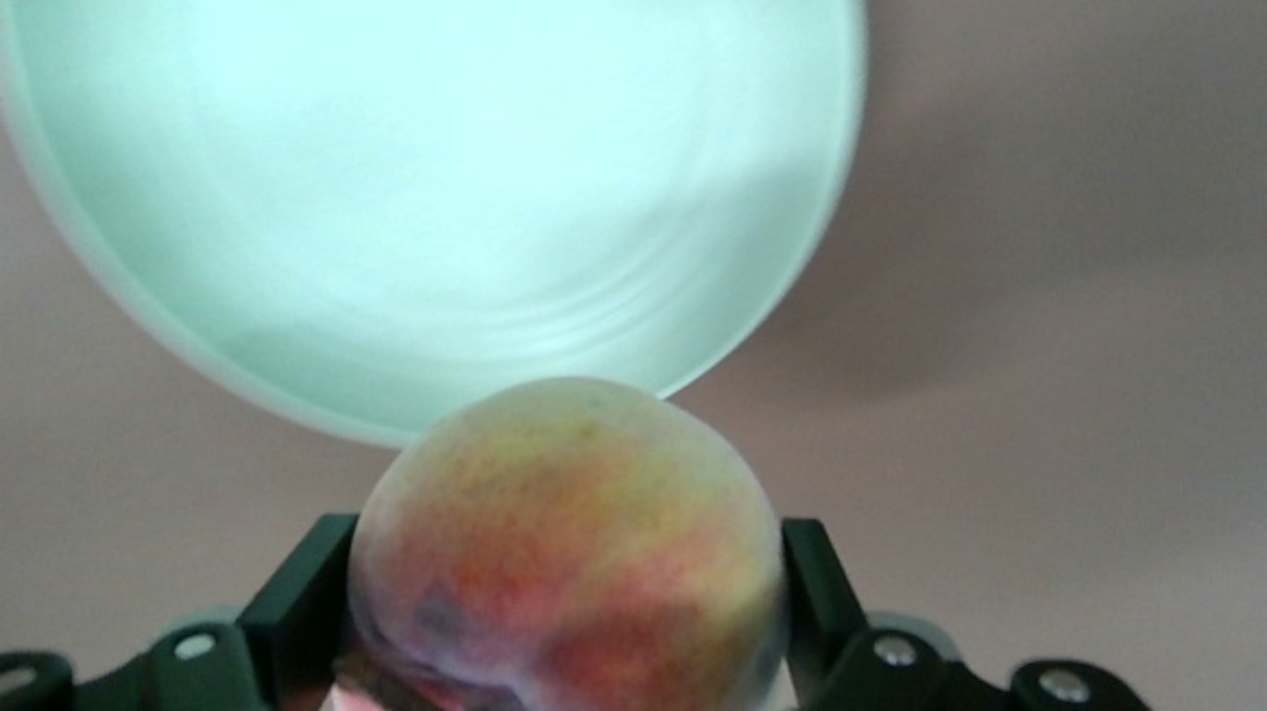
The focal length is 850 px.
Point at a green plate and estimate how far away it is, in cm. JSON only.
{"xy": [430, 42], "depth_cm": 24.2}
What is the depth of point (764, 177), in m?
0.245
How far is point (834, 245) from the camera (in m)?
0.265
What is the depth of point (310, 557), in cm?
13.5
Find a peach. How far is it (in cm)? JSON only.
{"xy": [561, 576], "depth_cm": 11.5}
